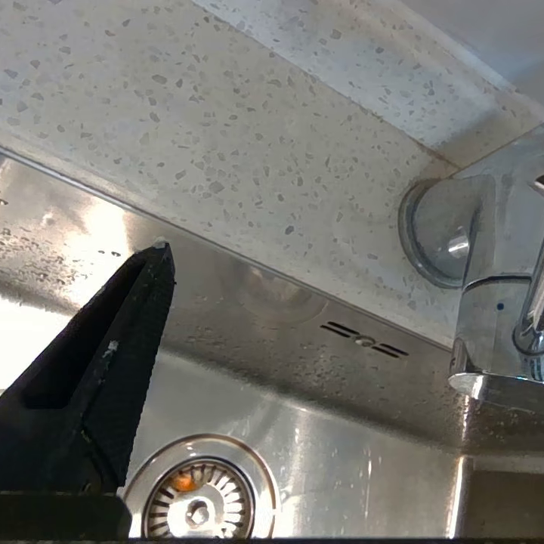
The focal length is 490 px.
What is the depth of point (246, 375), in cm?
39.3
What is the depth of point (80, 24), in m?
0.18
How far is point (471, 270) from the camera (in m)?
0.18
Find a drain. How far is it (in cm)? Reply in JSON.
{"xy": [199, 507], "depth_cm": 37.7}
